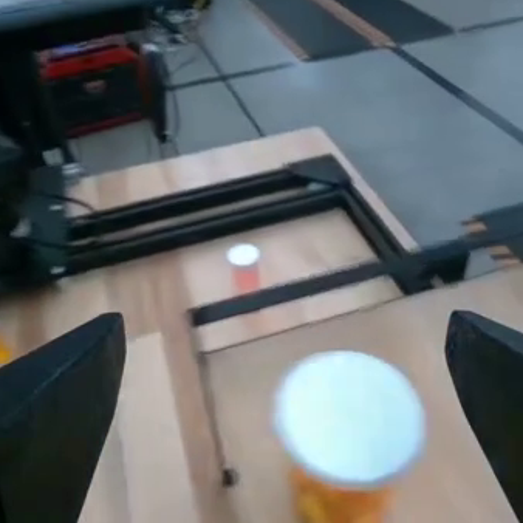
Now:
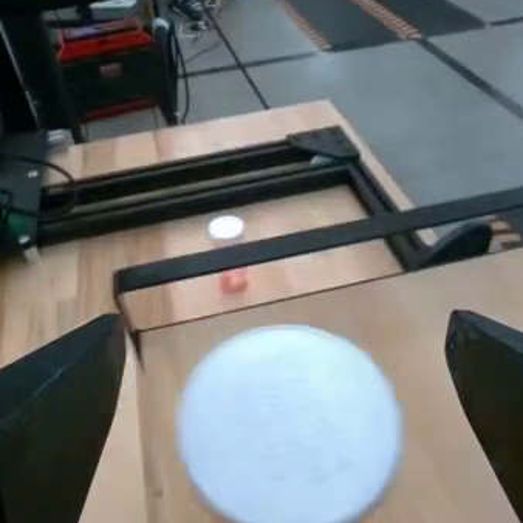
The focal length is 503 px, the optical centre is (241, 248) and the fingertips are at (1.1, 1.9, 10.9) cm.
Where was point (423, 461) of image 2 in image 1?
[436, 446]
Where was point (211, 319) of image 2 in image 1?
[254, 342]
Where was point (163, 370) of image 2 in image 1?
[227, 386]
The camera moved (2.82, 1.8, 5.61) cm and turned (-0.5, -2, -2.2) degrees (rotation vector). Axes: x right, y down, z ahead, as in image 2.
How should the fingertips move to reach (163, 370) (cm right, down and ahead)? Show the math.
Same point in image 1: (227, 386)
Lens distortion: small
Corrected for the turn = (227, 386) rotated by (0.5, 2, 2.2) degrees = (239, 381)
Disparity in x = 239 − 163 = 76 px
Pixels from centre = 239 − 241 = -2 px
Depth = (focal length × move right − pixels from centre × move ahead) / disparity = (503 × 2.82 − (-2) × 5.61) / 76 = (1418.46 − (-11.22)) / 76 = 1429.68 / 76 = 18.8 cm
Right of the camera = (x − centre x) × depth / focal length = (163 − 241) × 18.8 / 503 = -2.9 cm
Down from the camera = (y − centre y) × depth / focal length = (370 − 248) × 18.8 / 503 = 4.6 cm
From the fingertips = (right, down, depth) − fingertips = (-2.9, 4.6, 18.8) − (1.1, 1.9, 10.9) = (-4.0, 2.7, 7.9) cm
Would closing now pinch that exact spot? no
